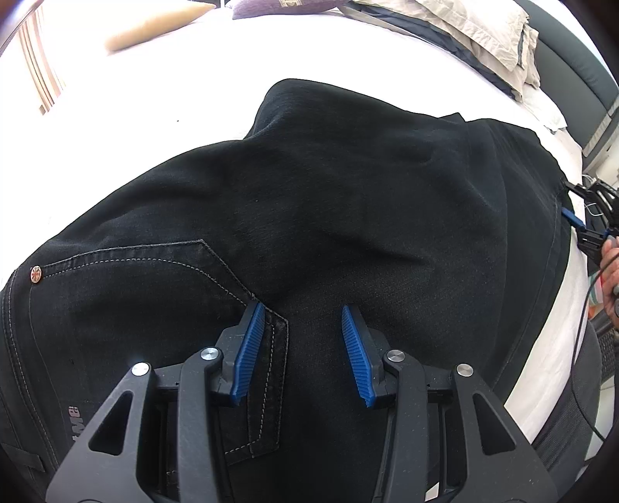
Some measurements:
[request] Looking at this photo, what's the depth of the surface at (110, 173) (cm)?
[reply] 15.6 cm.
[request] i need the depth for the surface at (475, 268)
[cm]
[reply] 13.4 cm.
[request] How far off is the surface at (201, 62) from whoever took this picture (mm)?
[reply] 267 mm.
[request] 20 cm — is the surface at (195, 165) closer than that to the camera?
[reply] Yes.
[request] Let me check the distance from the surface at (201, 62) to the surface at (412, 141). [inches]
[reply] 13.5 in.
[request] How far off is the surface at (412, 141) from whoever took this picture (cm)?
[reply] 15.7 cm.
